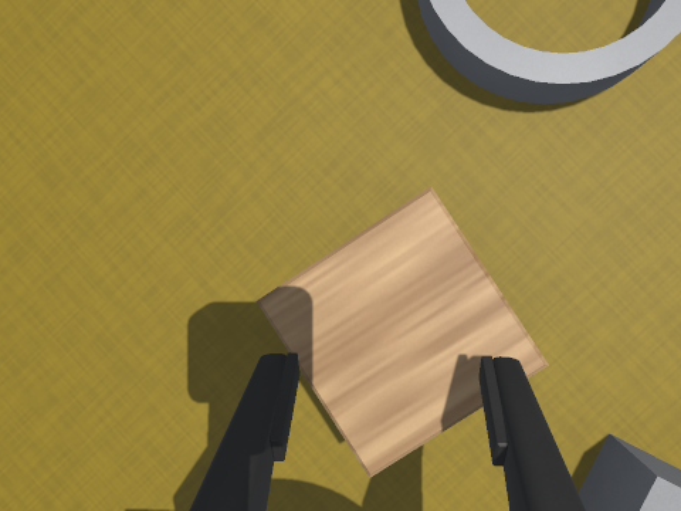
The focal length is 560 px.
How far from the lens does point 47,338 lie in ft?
0.727

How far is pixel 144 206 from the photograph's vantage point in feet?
0.712

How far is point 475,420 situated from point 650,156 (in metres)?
0.114

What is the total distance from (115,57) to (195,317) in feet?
0.339

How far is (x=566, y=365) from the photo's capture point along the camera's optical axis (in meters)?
0.198

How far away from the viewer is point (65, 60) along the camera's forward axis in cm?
22.1

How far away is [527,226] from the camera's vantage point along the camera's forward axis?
0.655 feet

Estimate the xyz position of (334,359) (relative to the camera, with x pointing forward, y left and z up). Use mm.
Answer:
(151, 2, -28)

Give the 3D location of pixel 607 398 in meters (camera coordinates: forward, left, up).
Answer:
(0.196, -0.096, -0.051)

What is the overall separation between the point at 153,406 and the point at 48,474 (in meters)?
0.049

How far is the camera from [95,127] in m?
0.219

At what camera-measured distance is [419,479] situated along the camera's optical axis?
8.06 inches

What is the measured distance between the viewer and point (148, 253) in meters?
0.217
